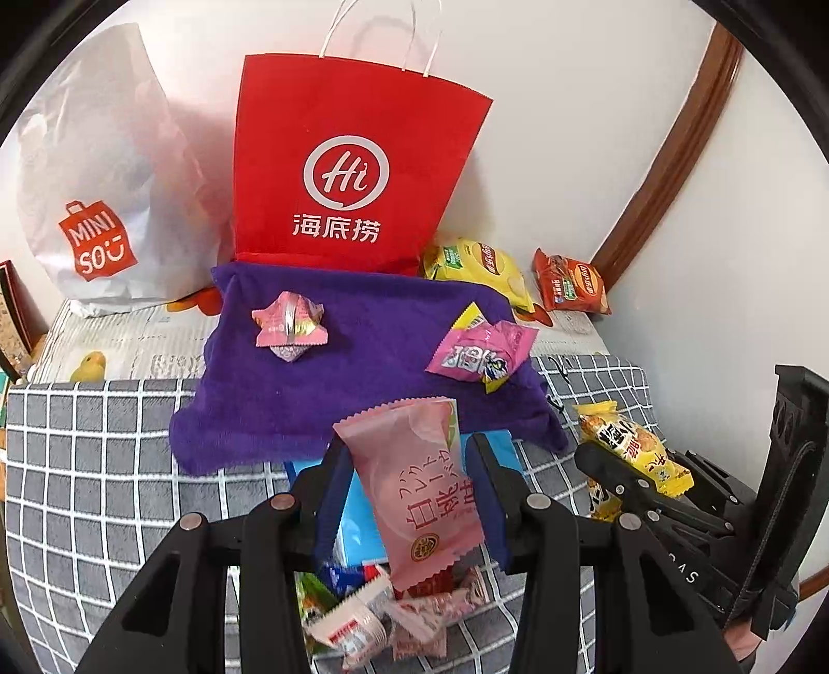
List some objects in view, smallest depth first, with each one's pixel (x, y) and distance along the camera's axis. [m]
green snack packet: [314, 600], 0.153 m
blue box: [358, 542], 0.179 m
red snack packet: [442, 581], 0.199 m
purple towel: [248, 405], 0.246 m
red paper bag: [340, 163], 0.260 m
pink candy packet: [474, 349], 0.324 m
yellow snack packet: [465, 260], 0.437 m
red snack packet: [563, 283], 0.520 m

